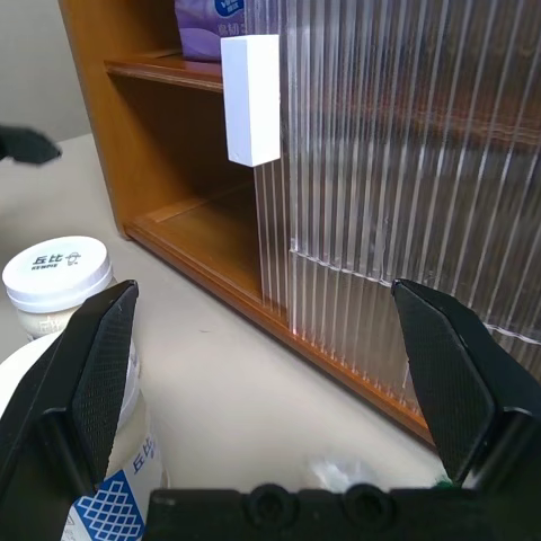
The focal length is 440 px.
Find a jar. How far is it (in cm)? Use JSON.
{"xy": [50, 278], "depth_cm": 21.4}
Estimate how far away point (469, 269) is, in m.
0.165
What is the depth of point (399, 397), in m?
0.219
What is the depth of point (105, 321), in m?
0.087
